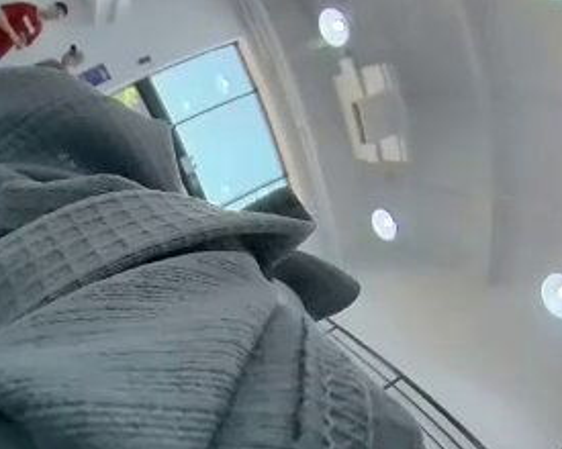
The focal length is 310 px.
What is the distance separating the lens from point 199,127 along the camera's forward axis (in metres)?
5.414

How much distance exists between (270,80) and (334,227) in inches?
116.76

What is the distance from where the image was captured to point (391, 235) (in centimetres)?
578.9

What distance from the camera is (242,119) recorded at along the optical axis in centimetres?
587.1

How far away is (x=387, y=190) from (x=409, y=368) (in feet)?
9.295

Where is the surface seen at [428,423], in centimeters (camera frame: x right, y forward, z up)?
(211.4, 362.8, -232.1)

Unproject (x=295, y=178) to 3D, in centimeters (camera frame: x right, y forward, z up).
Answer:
(28.6, 662.8, 89.4)

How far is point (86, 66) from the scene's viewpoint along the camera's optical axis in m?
4.148

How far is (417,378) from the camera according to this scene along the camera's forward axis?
4238 mm

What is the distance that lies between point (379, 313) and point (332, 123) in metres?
3.226

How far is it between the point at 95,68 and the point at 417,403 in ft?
21.513

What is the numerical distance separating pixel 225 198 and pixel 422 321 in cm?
382.8

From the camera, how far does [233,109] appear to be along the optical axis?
18.898 feet

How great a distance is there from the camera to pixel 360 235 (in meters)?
6.438

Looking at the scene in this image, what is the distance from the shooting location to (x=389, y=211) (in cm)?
582.6

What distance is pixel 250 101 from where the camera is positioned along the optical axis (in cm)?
593.6

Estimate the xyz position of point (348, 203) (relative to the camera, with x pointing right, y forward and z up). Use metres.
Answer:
(1.244, 6.333, 0.412)
